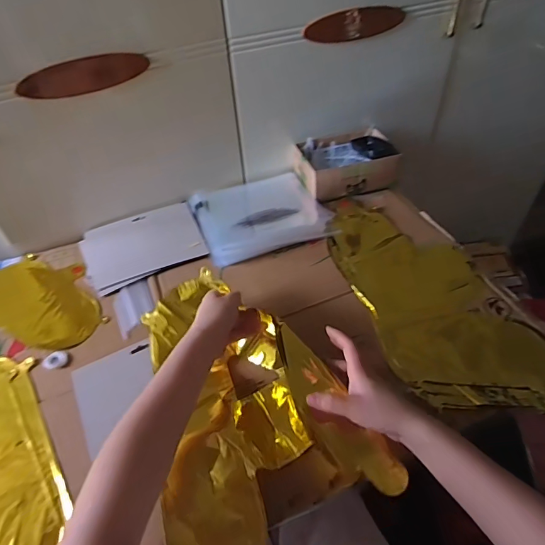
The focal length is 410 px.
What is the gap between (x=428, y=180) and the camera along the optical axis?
5.021 feet

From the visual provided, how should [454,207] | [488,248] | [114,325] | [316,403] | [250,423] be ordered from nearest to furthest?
[316,403] < [250,423] < [114,325] < [488,248] < [454,207]

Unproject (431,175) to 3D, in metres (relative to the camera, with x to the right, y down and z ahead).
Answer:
(0.591, -0.362, 1.522)

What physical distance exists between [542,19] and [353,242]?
37.86 inches

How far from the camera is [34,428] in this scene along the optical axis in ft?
1.76

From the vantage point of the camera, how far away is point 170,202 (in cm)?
84.7

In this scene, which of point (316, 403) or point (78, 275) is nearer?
point (316, 403)

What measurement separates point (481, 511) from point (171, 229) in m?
0.65

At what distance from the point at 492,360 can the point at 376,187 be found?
41.0 cm

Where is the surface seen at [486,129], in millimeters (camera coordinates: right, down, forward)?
(703, -470, 1343)

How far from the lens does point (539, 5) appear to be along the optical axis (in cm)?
110.9

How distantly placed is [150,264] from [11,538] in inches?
16.79

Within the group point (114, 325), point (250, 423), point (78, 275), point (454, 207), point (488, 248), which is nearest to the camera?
point (250, 423)

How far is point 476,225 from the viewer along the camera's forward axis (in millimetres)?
1562

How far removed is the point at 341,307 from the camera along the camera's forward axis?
648 millimetres

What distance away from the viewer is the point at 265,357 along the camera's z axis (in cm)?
58.2

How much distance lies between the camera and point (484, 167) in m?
1.44

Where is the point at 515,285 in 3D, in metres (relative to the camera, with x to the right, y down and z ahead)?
(0.706, 0.037, 1.188)

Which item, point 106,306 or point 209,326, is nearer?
point 209,326

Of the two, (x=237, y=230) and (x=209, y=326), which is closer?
(x=209, y=326)

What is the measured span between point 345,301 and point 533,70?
1.06 meters

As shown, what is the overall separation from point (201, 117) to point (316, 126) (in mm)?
307

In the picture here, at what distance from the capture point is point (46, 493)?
19.03 inches
